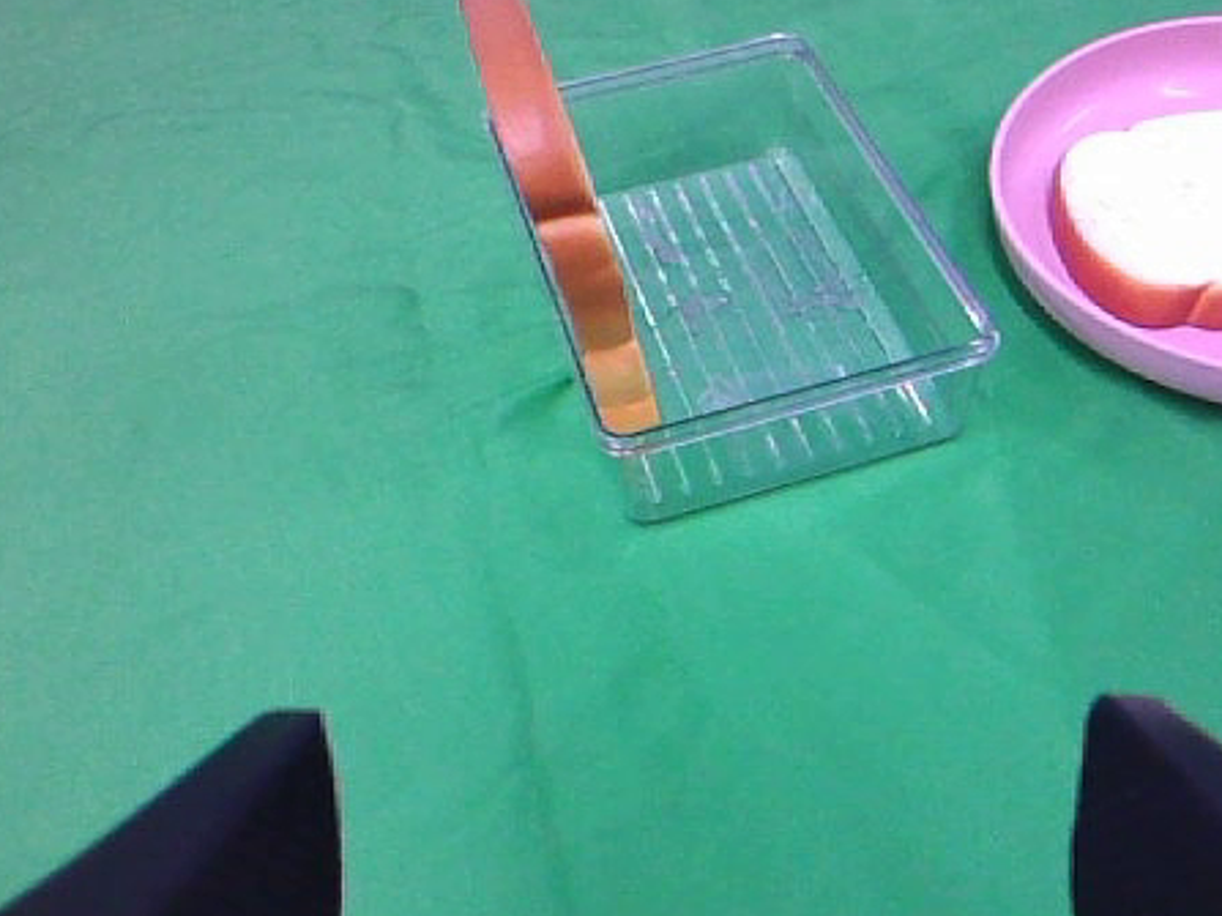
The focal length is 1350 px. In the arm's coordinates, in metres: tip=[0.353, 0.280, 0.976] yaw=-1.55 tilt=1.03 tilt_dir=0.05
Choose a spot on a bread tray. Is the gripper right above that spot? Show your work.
Bread tray: at (775, 258)
Going straight down, the gripper lands: below the picture
Offset right in the picture ≈ 0.022 m
Offset up in the picture ≈ 0.335 m
Picture right, in the arm's axes = (cos(yaw), sin(yaw)) = (cos(-1.55), sin(-1.55)) = (0.021, -1.000)
Picture up, in the arm's axes = (-sin(yaw), cos(yaw)) = (1.000, 0.021)
Move = offset right × picture right + offset up × picture up = 0.022 × (0.021, -1.000) + 0.335 × (1.000, 0.021) = (0.335, -0.015) m
New position = tip + move = (0.353, 0.280) + (0.335, -0.015) = (0.688, 0.265) m
Distance to move = √(0.335² + (-0.015)²) = 0.335 m
Lined up (within 0.02 m)? 0.335 ≥ 0.02, so no
